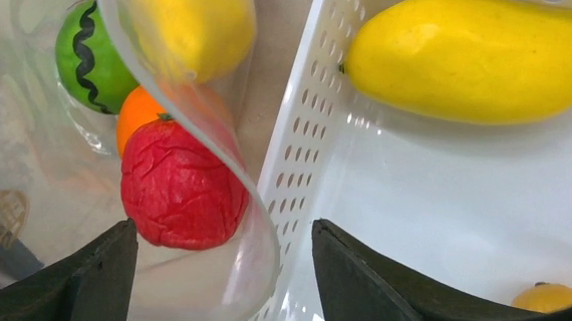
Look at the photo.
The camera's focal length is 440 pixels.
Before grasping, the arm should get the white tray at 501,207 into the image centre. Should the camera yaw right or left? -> Right.
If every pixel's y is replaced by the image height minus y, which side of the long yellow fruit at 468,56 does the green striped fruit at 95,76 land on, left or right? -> Left.
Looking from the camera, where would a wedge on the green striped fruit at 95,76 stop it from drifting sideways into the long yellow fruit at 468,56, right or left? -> Right.
